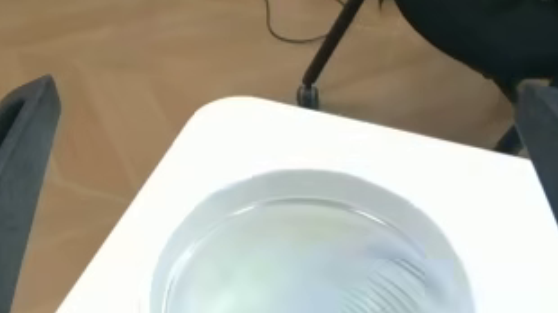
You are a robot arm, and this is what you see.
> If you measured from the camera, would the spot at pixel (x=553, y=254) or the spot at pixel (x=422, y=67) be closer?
spot at pixel (x=553, y=254)
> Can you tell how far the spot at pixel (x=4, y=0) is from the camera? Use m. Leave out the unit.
1.73
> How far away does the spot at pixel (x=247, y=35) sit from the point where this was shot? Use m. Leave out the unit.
1.62
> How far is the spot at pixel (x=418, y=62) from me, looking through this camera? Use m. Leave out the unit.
1.53
